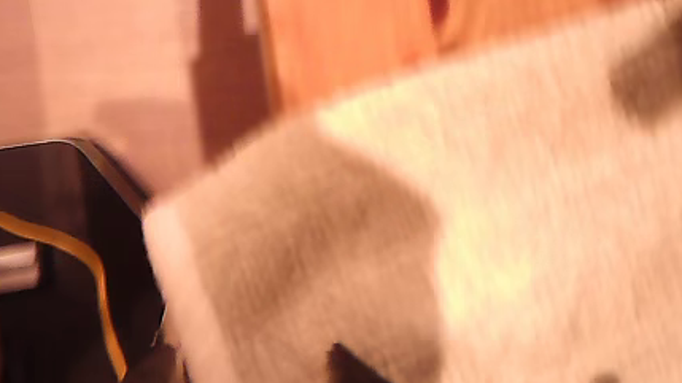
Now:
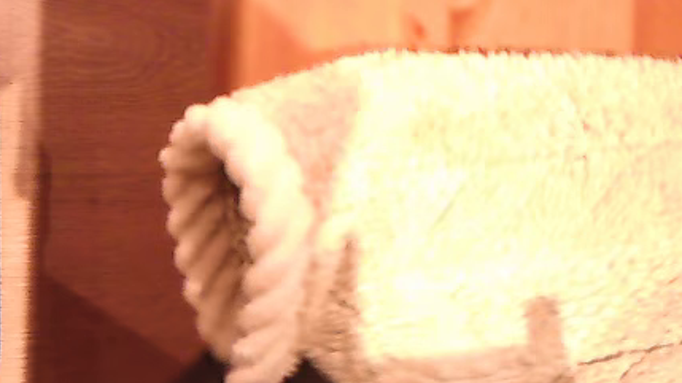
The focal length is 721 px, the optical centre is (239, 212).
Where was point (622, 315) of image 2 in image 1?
[654, 256]
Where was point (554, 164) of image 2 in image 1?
[547, 142]
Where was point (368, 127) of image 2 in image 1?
[380, 143]
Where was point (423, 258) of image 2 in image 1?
[453, 233]
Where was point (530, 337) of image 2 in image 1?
[565, 284]
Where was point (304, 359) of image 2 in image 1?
moved
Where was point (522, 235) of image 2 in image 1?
[538, 203]
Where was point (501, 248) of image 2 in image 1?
[522, 216]
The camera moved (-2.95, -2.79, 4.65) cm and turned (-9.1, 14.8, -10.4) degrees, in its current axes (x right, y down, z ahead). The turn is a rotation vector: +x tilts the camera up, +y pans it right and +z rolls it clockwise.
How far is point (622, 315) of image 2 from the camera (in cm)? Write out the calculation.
In image 1: (654, 256)
Lens distortion: small
Without the rotation = (654, 256) rotated by (9.1, -14.8, 10.4) degrees = (430, 193)
Shift in x = 430 - 622 = -192 px
Pixels from centre = 430 - 239 = 191 px
Depth = (focal length · move right - pixels from centre · move ahead) / shift = (721 · (-2.95) - 191 · 4.65) / (-192) = (-2126.95 - 888.15) / (-192) = -3015.1 / (-192) = 15.7 cm
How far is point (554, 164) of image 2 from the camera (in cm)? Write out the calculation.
In image 1: (547, 142)
Lens distortion: small
Without the rotation = (547, 142) rotated by (9.1, -14.8, 10.4) degrees = (366, 71)
Shift in x = 366 - 554 = -188 px
Pixels from centre = 366 - 239 = 127 px
Depth = (focal length · move right - pixels from centre · move ahead) / shift = (721 · (-2.95) - 127 · 4.65) / (-188) = (-2126.95 - 590.55) / (-188) = -2717.5 / (-188) = 14.5 cm
